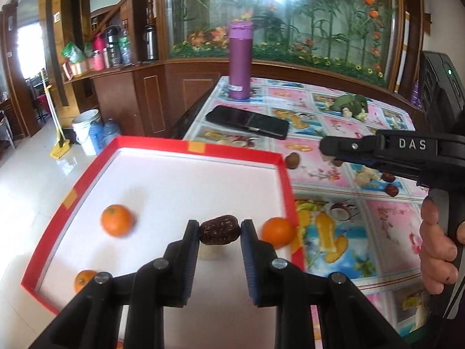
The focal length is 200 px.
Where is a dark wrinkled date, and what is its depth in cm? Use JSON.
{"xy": [219, 233], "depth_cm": 11.8}
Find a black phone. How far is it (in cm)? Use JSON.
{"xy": [247, 121], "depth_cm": 39.0}
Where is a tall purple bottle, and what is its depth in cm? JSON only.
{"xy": [240, 60], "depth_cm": 45.3}
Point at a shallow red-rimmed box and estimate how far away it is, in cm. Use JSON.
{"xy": [282, 165], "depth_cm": 26.6}
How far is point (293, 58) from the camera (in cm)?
115.6
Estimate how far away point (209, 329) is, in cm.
13.0
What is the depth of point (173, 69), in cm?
128.6
